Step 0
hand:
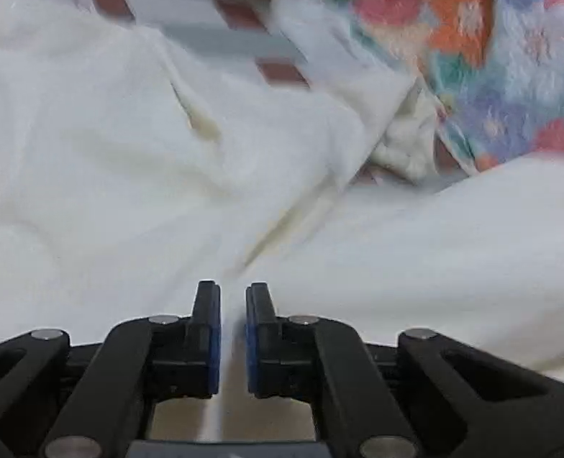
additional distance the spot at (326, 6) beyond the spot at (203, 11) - 13.1cm
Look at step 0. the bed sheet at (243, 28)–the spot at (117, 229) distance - 38.7cm
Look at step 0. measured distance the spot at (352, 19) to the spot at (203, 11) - 26.2cm
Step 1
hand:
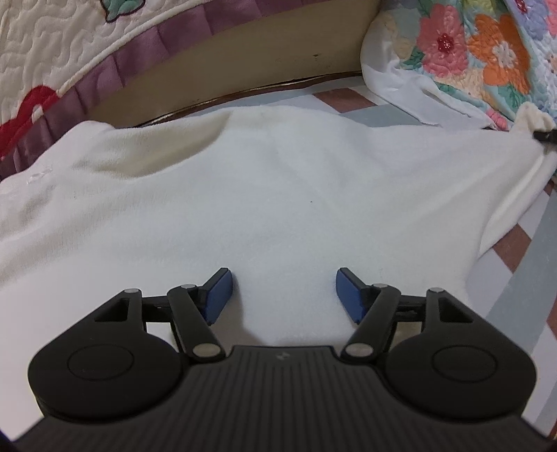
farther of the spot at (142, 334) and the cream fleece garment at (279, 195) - the cream fleece garment at (279, 195)
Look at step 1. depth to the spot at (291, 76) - 36.4cm
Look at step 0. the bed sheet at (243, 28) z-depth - 65.9cm
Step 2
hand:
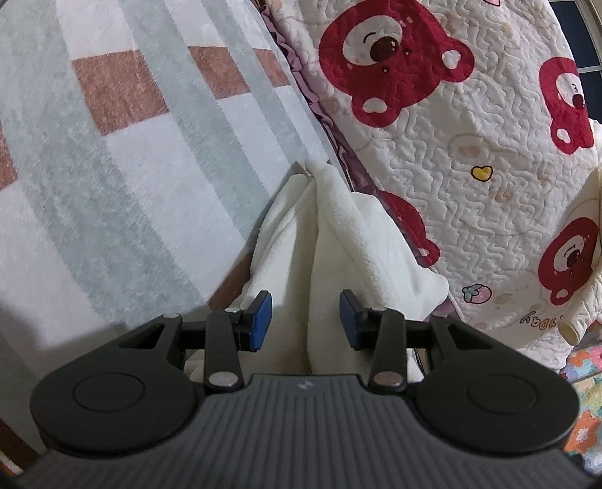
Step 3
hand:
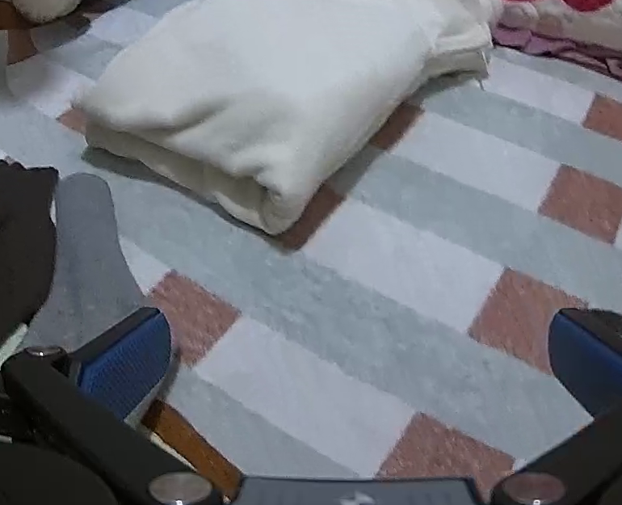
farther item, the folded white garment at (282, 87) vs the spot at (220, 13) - the spot at (220, 13)
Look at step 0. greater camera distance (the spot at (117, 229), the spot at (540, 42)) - the spot at (540, 42)
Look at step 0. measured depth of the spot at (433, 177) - 64.7cm
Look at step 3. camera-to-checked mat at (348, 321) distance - 41.4cm
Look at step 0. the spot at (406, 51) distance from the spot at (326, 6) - 14.8cm
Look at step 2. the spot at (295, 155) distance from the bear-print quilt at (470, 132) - 31.1cm
